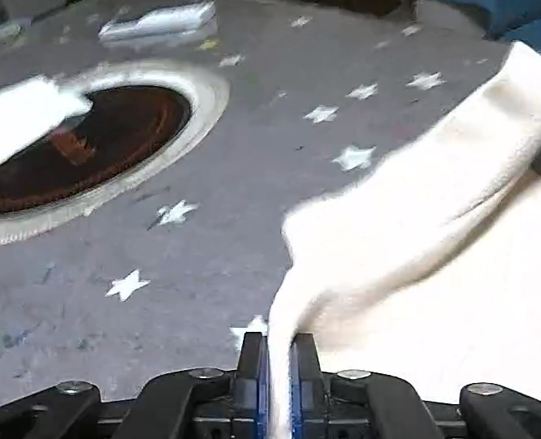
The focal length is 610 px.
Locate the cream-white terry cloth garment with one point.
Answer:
[518,304]

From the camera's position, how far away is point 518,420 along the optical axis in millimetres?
86

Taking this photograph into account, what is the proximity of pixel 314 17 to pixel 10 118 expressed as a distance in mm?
360

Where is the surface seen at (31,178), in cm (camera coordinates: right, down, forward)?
(-20.4, -3.4, 48.7)

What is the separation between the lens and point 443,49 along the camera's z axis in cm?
52.3

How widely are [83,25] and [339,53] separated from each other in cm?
51.3

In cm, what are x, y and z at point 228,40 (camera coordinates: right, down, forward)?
(-4.7, -20.0, 65.9)

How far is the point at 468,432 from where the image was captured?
3.53 inches

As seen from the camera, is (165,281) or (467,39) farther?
(467,39)

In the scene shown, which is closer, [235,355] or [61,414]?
[61,414]

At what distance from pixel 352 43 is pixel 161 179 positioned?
0.261 m

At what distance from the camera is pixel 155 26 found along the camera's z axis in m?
0.748

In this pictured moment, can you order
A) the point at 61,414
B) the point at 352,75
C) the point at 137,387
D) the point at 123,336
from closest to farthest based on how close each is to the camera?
the point at 61,414
the point at 137,387
the point at 123,336
the point at 352,75

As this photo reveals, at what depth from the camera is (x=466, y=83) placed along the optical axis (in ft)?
1.501

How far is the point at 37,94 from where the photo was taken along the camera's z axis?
636mm

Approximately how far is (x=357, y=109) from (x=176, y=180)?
0.148 m

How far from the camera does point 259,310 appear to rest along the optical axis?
0.973ft

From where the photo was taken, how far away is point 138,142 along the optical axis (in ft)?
1.631
